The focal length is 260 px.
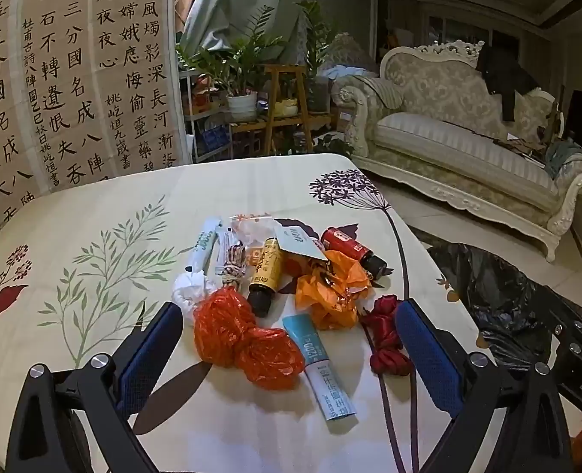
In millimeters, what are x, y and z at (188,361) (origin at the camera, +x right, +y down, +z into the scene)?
(-79, 98, 178)

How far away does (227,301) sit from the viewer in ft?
0.568

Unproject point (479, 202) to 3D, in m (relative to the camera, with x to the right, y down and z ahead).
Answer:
(1.139, -0.198, 1.286)

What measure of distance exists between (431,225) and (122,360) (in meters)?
1.573

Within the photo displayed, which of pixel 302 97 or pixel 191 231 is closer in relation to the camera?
pixel 191 231

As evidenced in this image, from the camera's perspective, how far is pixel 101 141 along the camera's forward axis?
736mm

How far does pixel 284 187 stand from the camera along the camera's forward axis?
390 millimetres

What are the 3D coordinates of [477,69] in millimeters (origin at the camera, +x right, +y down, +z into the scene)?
(1431, -1258, 1310)

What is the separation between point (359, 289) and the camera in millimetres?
192

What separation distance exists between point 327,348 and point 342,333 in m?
0.019

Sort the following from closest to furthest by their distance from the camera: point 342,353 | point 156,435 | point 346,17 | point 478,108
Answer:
point 156,435, point 342,353, point 478,108, point 346,17

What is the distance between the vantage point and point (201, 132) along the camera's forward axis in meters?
1.346

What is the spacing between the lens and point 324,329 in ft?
0.669

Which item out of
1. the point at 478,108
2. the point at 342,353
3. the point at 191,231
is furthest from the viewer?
the point at 478,108

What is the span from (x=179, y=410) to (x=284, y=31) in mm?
1810

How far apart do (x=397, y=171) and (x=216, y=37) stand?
52.00 inches

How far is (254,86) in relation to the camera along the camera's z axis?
1263mm

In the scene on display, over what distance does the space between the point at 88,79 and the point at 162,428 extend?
1.009 metres

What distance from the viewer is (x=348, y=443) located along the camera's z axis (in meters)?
0.130

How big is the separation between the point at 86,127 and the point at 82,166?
0.146m

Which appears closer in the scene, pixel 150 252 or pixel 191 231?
pixel 150 252

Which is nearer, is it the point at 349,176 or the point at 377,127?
the point at 349,176

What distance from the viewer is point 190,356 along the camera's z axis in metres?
0.181
